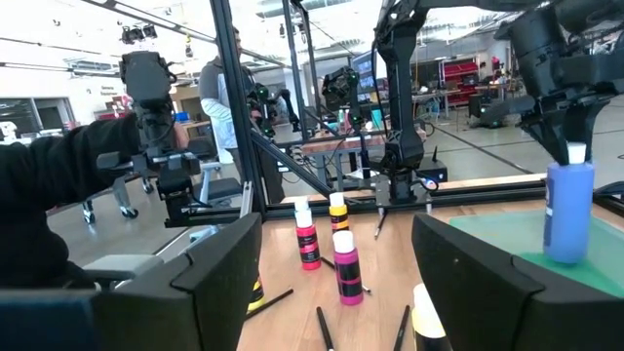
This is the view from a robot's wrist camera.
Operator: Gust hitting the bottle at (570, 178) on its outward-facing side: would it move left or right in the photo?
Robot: left
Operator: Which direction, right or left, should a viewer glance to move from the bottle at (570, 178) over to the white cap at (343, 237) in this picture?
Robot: left
